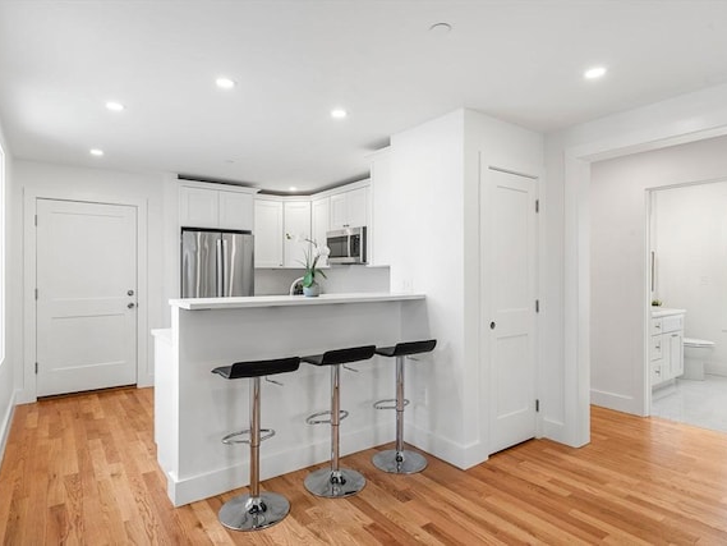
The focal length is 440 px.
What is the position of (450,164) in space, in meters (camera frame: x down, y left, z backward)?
(-0.75, -0.60, -3.10)

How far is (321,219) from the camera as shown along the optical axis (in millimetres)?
5755

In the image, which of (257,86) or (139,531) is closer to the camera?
(139,531)

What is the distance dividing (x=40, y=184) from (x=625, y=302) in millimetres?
5847

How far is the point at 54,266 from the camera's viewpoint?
4559mm

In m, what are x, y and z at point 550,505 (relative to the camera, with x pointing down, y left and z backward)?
(1.31, -1.05, -2.53)

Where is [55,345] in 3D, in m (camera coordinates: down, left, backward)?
(0.76, 3.22, -4.57)

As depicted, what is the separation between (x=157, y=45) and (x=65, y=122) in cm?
165

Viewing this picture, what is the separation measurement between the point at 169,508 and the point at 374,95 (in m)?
2.70

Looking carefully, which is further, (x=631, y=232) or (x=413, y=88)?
(x=631, y=232)

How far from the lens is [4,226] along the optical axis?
3670mm

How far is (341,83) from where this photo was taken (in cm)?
262

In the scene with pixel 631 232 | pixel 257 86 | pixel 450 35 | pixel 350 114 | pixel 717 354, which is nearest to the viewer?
pixel 450 35

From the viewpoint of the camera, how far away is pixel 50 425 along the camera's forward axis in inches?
148

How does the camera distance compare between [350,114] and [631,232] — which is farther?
[631,232]

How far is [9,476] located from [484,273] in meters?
3.40

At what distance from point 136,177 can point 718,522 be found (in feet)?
18.6

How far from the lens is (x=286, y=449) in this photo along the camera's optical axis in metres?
2.91

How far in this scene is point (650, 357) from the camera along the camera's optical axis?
4130 millimetres

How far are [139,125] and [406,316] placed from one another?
2496mm

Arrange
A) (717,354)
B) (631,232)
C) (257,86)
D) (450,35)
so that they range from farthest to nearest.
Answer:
(717,354) > (631,232) > (257,86) > (450,35)

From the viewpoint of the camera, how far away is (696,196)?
5752 millimetres

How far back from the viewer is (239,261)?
521cm
